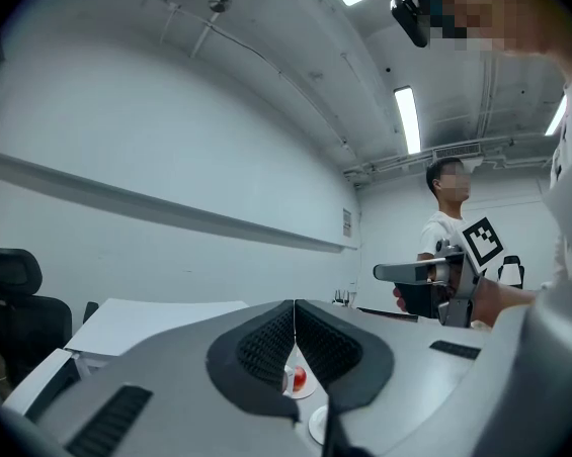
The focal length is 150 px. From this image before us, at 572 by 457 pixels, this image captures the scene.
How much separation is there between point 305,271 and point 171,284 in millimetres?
1621

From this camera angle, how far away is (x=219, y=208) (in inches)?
47.19

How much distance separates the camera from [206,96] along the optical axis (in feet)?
3.591

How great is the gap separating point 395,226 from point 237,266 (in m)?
3.177

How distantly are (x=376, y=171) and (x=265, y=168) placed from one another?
2134 millimetres

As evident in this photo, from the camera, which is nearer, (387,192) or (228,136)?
(228,136)

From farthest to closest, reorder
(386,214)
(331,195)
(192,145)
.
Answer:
1. (386,214)
2. (331,195)
3. (192,145)

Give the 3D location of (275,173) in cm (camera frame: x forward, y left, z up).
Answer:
(167.2, 11.7, 62.5)

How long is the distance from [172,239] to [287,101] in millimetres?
2034

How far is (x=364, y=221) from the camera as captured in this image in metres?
3.347

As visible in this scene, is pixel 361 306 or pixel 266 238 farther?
pixel 361 306

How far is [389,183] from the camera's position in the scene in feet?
9.970

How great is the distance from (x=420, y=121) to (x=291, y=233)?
2623 mm

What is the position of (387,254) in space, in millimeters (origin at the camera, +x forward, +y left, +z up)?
(2883, -2163, -561)

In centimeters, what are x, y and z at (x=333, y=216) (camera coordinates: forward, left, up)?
(254.7, -81.6, 20.0)

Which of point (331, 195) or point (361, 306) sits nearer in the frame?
point (331, 195)

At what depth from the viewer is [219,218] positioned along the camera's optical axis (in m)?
1.333

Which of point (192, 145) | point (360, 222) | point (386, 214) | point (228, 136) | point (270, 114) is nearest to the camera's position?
point (192, 145)

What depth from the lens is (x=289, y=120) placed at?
191.2cm

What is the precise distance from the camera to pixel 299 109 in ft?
5.763

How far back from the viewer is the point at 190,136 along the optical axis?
103.2 cm

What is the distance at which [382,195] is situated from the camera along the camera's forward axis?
313.0 cm

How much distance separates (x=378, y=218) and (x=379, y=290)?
1602mm
